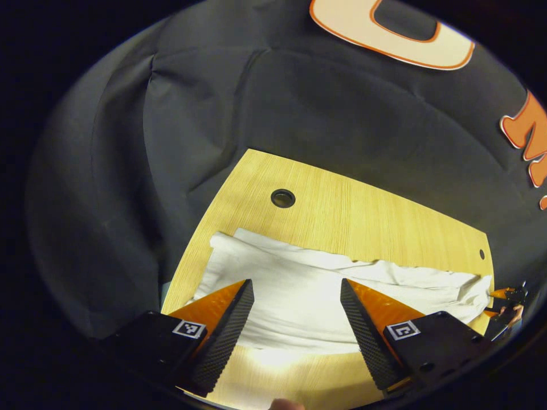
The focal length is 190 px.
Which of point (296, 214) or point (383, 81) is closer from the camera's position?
point (383, 81)

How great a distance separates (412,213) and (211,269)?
22.22 inches

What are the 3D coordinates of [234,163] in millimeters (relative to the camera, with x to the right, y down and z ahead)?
(-111, -132, 491)

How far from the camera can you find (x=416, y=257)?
345mm

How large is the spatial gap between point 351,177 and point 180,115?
1.560 feet

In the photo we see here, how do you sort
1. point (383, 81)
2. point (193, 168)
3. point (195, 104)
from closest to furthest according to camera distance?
point (383, 81) → point (195, 104) → point (193, 168)

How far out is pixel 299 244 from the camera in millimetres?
351

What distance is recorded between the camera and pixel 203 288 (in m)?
0.269

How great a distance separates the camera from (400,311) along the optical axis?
69mm

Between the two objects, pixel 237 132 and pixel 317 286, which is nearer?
pixel 317 286

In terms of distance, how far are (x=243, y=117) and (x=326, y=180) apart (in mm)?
288

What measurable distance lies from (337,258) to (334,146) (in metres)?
0.294

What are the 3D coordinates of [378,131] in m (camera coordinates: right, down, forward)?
(0.217, -0.180, 0.310)

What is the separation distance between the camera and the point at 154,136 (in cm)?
30.4

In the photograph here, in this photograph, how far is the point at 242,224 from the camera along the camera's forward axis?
0.363m

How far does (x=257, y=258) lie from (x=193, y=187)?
10.70 inches

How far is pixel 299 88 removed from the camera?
0.945 feet

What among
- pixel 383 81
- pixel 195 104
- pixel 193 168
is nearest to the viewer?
pixel 383 81

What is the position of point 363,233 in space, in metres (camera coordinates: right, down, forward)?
(0.208, 0.075, 0.381)

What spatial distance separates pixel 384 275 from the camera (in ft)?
0.986

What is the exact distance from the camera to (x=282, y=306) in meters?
0.261

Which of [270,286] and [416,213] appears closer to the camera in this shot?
[270,286]

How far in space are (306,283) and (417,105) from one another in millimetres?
435
